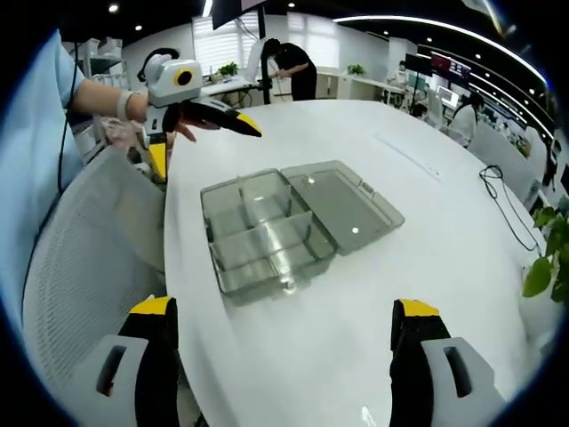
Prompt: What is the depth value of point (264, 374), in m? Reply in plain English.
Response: In this image, the depth of point (264, 374) is roughly 0.130m.

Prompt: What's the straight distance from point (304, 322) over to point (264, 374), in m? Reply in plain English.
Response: The Euclidean distance from point (304, 322) to point (264, 374) measures 0.067m.

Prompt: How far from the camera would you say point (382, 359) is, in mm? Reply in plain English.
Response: From the viewpoint of this photo, point (382, 359) is 130mm away.

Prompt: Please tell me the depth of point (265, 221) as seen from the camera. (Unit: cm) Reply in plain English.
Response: Point (265, 221) appears at a camera distance of 25.9cm.

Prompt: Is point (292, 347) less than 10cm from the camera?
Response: No

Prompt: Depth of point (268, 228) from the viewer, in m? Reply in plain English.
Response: The distance between the lens and point (268, 228) is 0.191m.

